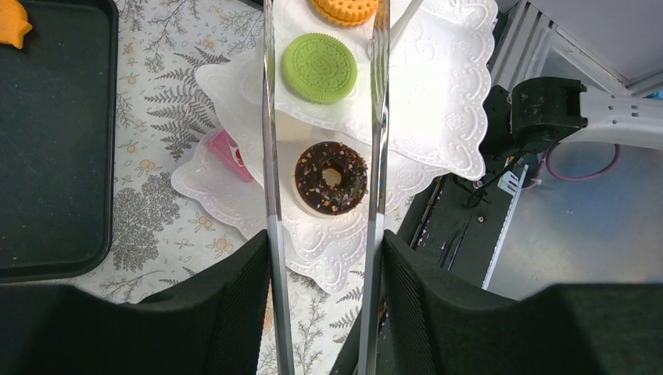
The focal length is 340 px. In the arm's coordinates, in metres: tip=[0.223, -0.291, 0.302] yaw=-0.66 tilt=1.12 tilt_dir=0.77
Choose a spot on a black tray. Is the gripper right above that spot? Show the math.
Black tray: at (59, 74)
Going straight down, the gripper lands at: (267, 256)
Gap right in the picture ≈ -0.255 m
Gap up in the picture ≈ 0.207 m
Picture right, in the arm's axes = (cos(yaw), sin(yaw)) = (cos(-0.66), sin(-0.66)) = (0.790, -0.613)
Picture up, in the arm's axes = (-sin(yaw), cos(yaw)) = (0.613, 0.790)
Move = gap right × picture right + gap up × picture up = -0.255 × (0.790, -0.613) + 0.207 × (0.613, 0.790) = (-0.075, 0.320) m
Target = tip + move = (0.223, -0.291) + (-0.075, 0.320) = (0.148, 0.029) m
Distance to move = √((-0.075)² + 0.320²) = 0.329 m
Lined up (within 0.02 m)? 0.329 ≥ 0.02, so no
